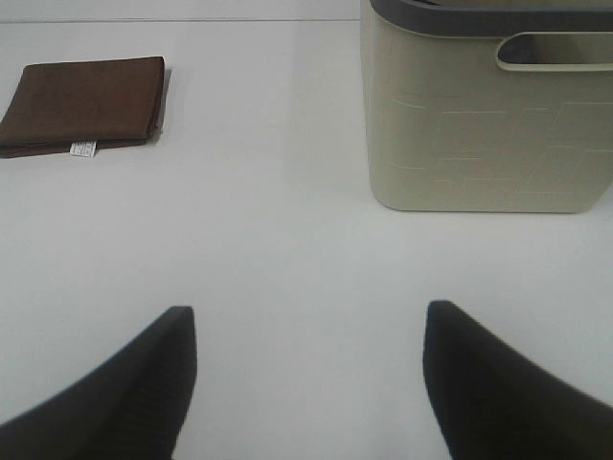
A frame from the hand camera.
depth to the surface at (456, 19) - 30 centimetres.
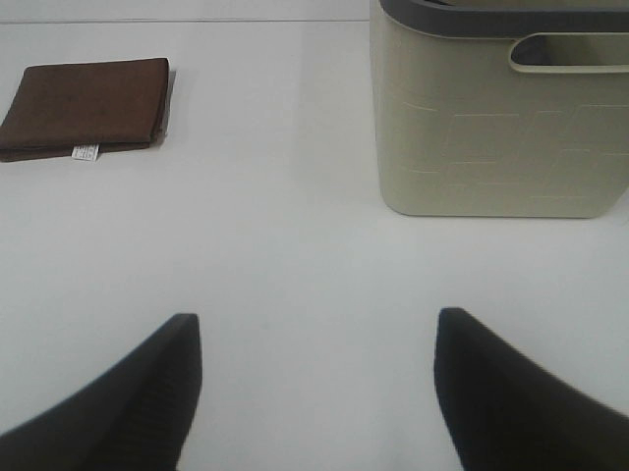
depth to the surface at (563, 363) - 38 centimetres.
